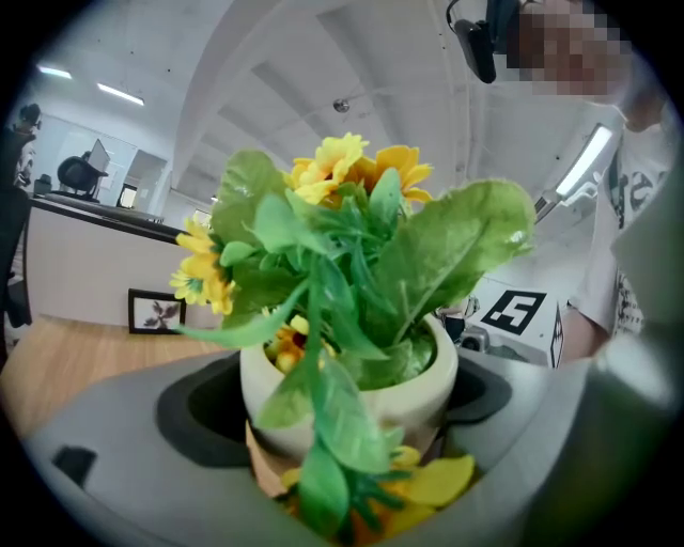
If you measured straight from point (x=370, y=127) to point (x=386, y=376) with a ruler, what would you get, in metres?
3.44 metres.
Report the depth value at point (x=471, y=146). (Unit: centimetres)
161 centimetres.
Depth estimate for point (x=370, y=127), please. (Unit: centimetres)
227 centimetres.
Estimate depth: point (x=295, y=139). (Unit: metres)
2.89 metres.
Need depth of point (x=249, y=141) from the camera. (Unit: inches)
115 inches.
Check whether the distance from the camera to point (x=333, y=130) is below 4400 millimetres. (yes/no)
Yes.
